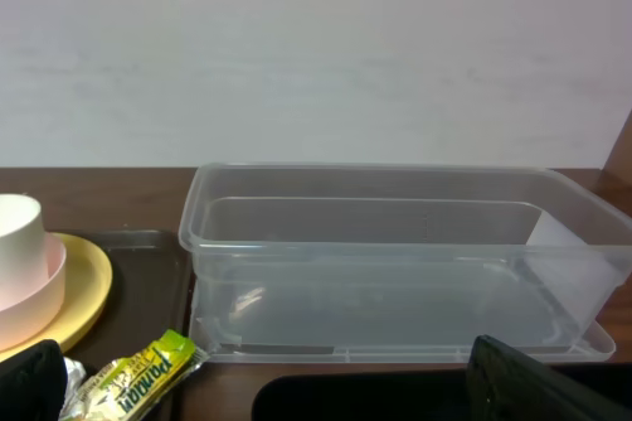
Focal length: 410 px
Measure the sideways offset of the white cup from the jaws.
A: right by 17.9 centimetres
B: left by 17.9 centimetres
B
Does the TCP fall short of the white cup after 7 centimetres along its heading?
A: No
B: Yes
B
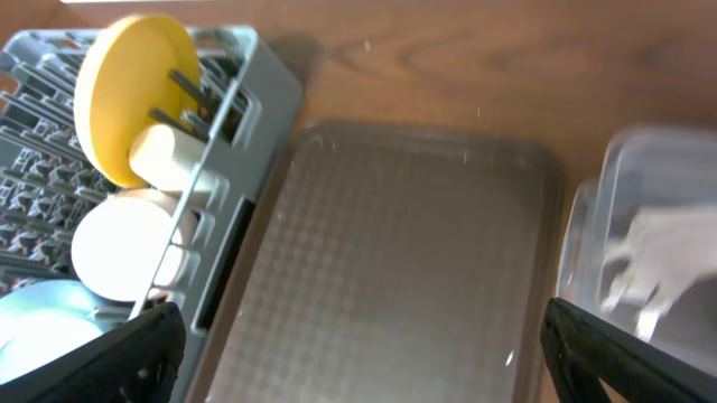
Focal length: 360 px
Measure the sideways offset of the brown tray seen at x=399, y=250 from the jaws.
A: right by 4.2 centimetres
B: left by 4.2 centimetres
A
Does the TCP fall short of the brown tray after 46 centimetres along its heading?
A: Yes
B: No
B
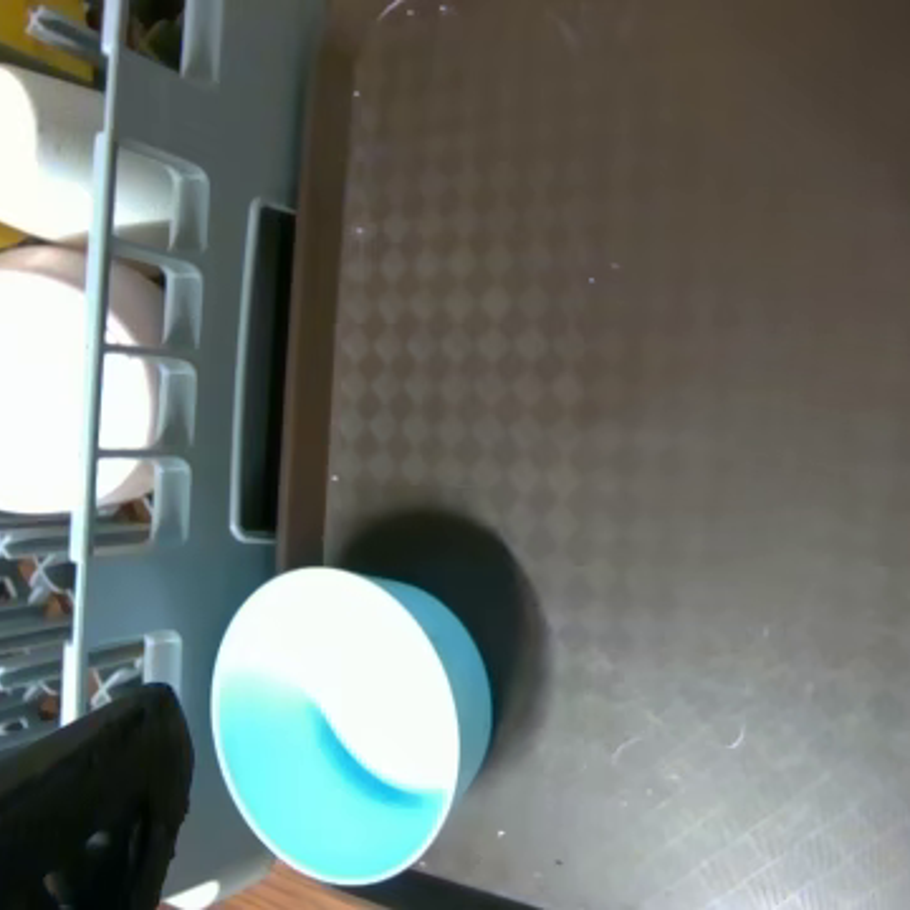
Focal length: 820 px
Measure the sideways offset of the light blue bowl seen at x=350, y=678 from the jaws.
A: left by 10.2 centimetres
B: right by 10.2 centimetres
A
Does the TCP fall short of the light blue bowl after 49 centimetres along its heading?
A: No
B: Yes
A
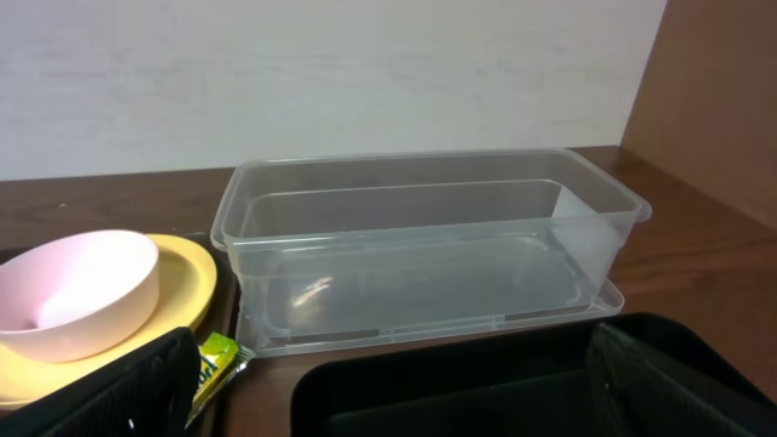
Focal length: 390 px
Measure the sideways offset of the plate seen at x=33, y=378 from the jaws.
A: right by 24.0 centimetres
B: left by 24.0 centimetres
B
Does the TCP fall short of the plate after 7 centimetres along its heading?
A: Yes
B: No
A
